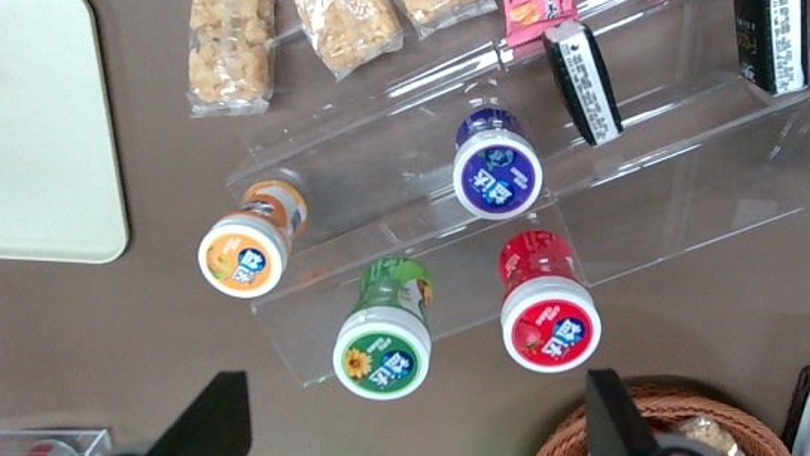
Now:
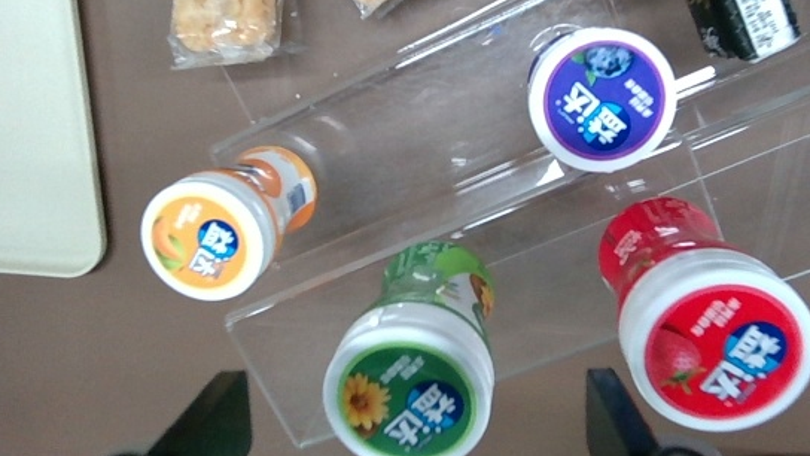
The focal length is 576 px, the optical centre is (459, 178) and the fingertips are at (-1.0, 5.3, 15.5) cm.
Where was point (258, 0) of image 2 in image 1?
[256, 68]
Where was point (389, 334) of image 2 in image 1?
[370, 327]
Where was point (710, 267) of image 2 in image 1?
[546, 289]
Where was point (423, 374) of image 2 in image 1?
[390, 347]
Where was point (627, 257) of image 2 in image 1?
[510, 272]
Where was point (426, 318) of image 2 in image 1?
[391, 316]
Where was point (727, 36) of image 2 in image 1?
[580, 128]
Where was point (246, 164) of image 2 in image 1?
[260, 200]
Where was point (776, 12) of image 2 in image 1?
[607, 118]
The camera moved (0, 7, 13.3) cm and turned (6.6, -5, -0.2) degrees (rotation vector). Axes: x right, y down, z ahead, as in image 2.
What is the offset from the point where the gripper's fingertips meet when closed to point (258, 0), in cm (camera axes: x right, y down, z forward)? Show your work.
Same point in image 1: (256, 68)
Lens distortion: small
Without the rotation = (256, 68) rotated by (-6.6, 5, 0.2) degrees = (314, 137)
Shift in y = 137 - 0 = 137 px
Pixels from centre = 137 - 178 = -41 px
Depth = (focal length * move down - pixels from centre * move ahead) / shift = (576 * 7 - (-41) * 13.3) / 137 = (4032 - (-545.3)) / 137 = 4577.3 / 137 = 33.4 cm
Right of the camera = (x - centre x) * depth / focal length = (258 - 459) * 33.4 / 576 = -11.7 cm
Down from the camera = (y - centre y) * depth / focal length = (0 - 178) * 33.4 / 576 = -10.3 cm
Offset = (right, down, depth) - fingertips = (-11.7, -10.3, 33.4) - (-1.0, 5.3, 15.5) = (-10.7, -15.6, 17.9) cm
Between the fingers? no
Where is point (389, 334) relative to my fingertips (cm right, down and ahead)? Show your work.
Same point in image 1: (370, 327)
Lens distortion: small
Without the rotation = (370, 327) rotated by (-6.6, 5, 0.2) degrees = (418, 398)
Shift in y = 398 - 334 = 64 px
Pixels from centre = 398 - 178 = 220 px
Depth = (focal length * move down - pixels from centre * move ahead) / shift = (576 * 7 - 220 * 13.3) / 64 = (4032 - 2926) / 64 = 1106 / 64 = 17.3 cm
Right of the camera = (x - centre x) * depth / focal length = (389 - 459) * 17.3 / 576 = -2.1 cm
Down from the camera = (y - centre y) * depth / focal length = (334 - 178) * 17.3 / 576 = 4.7 cm
Offset = (right, down, depth) - fingertips = (-2.1, 4.7, 17.3) - (-1.0, 5.3, 15.5) = (-1.1, -0.6, 1.8) cm
Between the fingers? no
